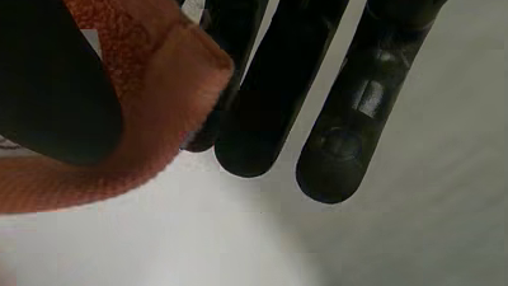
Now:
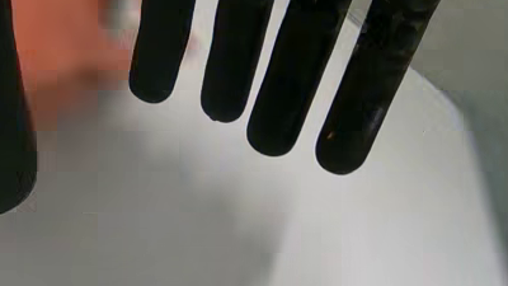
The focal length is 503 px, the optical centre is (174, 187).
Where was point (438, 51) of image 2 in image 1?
[339, 250]
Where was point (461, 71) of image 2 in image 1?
[354, 272]
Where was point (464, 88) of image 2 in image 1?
out of view
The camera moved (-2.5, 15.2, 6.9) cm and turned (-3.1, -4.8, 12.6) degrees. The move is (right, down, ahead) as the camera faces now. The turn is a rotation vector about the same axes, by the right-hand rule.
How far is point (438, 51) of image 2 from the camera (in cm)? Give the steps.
Same point in image 1: (339, 250)
Lens distortion: small
Without the rotation = (339, 250) rotated by (3.1, 4.8, -12.6) degrees = (393, 181)
Shift in y = 181 - 51 = 130 px
Pixels from centre = 181 - 187 = -6 px
Depth = (focal length * move down - pixels from centre * move ahead) / shift = (503 * 15.2 - (-6) * 6.9) / 130 = (7645.6 - (-41.4)) / 130 = 7687 / 130 = 59.1 cm
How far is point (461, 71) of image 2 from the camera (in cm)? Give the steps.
Same point in image 1: (354, 272)
Lens distortion: small
Without the rotation = (354, 272) rotated by (3.1, 4.8, -12.6) degrees = (414, 200)
Shift in y = 200 - 71 = 129 px
Pixels from centre = 200 - 187 = 13 px
Depth = (focal length * move down - pixels from centre * move ahead) / shift = (503 * 15.2 - 13 * 6.9) / 129 = (7645.6 - 89.7) / 129 = 7555.9 / 129 = 58.6 cm
